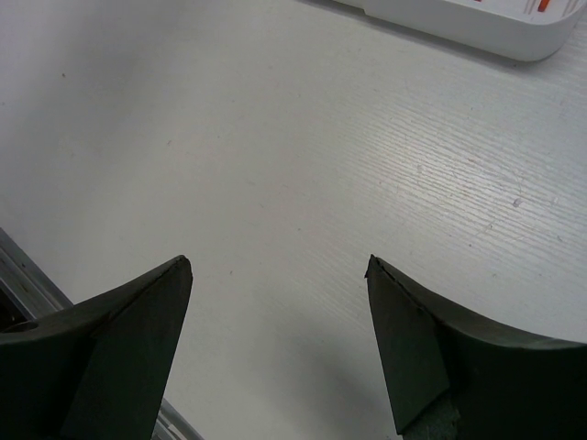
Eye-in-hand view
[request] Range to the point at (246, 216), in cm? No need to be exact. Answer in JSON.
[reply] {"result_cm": 31}
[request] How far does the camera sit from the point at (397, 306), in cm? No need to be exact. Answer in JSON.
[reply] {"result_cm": 11}
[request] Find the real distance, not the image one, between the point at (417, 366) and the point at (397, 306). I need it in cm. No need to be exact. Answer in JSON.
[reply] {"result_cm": 2}
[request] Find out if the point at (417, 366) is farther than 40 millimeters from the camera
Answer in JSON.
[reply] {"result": true}
